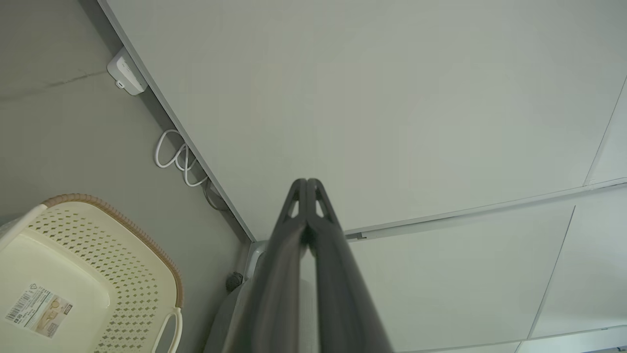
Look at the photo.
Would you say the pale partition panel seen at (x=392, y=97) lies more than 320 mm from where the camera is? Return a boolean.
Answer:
true
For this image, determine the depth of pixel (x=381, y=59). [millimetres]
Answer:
563 mm
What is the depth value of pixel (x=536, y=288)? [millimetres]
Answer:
1023 mm
